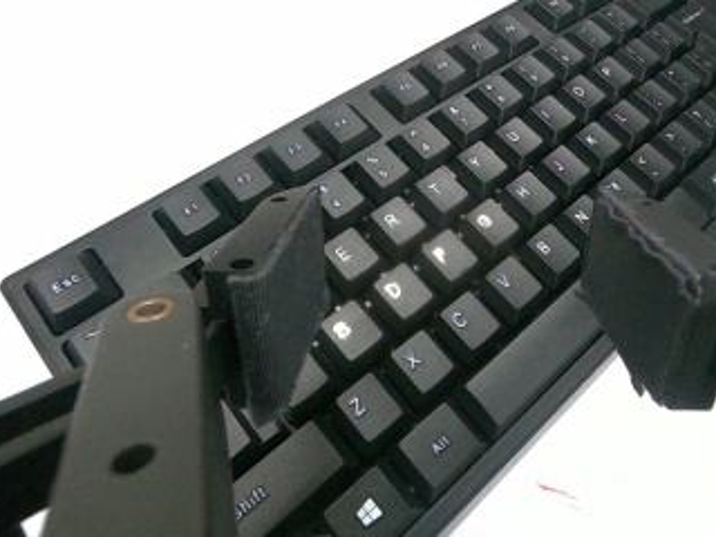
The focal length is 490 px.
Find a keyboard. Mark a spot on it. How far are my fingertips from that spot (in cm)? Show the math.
Where the fingertips would meet: pixel (444, 247), depth ~ 10.8 cm
Keyboard: pixel (578, 97), depth ~ 18.5 cm
Forward = object depth - fingertip depth = 18.5 - 10.8 = 7.7 cm
Right of the fingertips ~ 5.4 cm
Down from the fingertips ~ -6.1 cm
Straight-line distance = sqrt(forward**2 + right**2 + down**2) = sqrt(7.7**2 + 5.4**2 + (-6.1)**2) = 11.2 cm
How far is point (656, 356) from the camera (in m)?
0.084
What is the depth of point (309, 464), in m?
0.120
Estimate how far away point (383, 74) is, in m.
0.180
